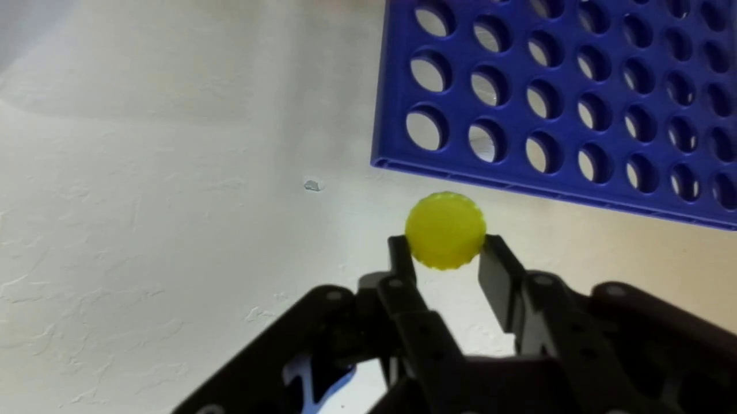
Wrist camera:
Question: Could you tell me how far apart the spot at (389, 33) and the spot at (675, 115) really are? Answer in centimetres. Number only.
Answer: 18.6

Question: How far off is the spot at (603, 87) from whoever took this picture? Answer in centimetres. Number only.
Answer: 24.7

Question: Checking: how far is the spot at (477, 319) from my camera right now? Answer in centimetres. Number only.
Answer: 39.2

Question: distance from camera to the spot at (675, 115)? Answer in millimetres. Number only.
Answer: 259

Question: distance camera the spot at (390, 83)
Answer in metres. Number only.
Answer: 0.206

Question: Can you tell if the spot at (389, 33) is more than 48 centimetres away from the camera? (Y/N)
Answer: N

